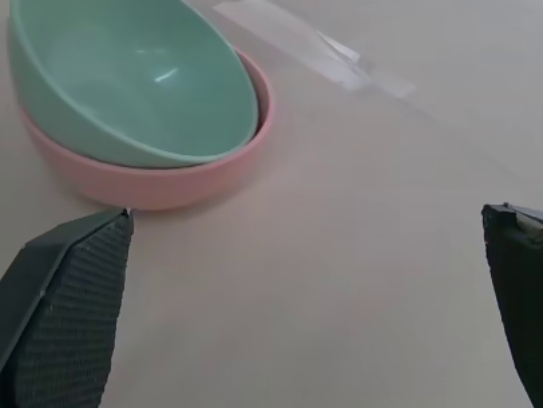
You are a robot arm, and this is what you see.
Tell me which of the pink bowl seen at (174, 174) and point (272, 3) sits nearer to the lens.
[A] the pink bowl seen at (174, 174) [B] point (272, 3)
A
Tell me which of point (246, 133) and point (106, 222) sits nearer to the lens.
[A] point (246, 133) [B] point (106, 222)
B
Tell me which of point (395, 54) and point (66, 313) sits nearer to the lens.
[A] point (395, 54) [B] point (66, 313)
B
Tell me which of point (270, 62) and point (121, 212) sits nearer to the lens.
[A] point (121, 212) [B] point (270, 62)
A
